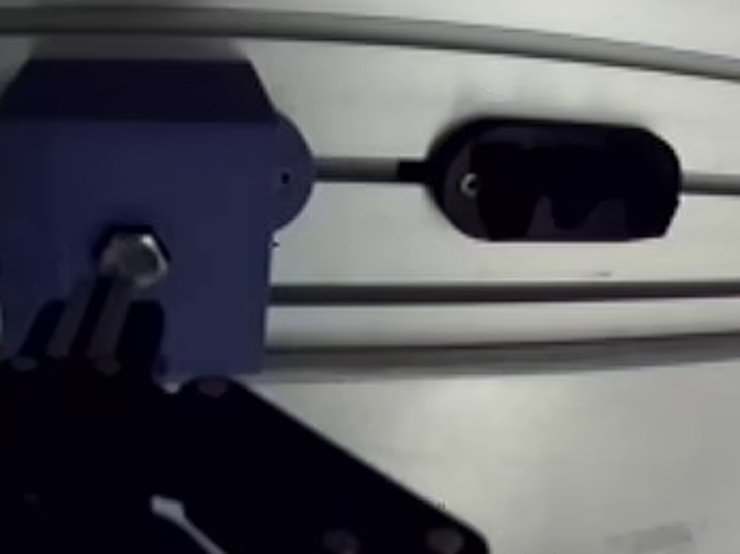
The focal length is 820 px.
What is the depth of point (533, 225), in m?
0.29
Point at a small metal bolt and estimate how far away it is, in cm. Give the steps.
Pixel: (125, 249)
Edges: (104, 245), (168, 270)
Span in the image = √((168 - 104)² + (270 - 245)²) = 69 px
Actual span ≈ 1.8 cm
Depth = focal length · actual span / span in the image = 820 · 1.8 / 69 = 21.4 cm
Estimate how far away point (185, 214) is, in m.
0.21
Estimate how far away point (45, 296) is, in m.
0.22
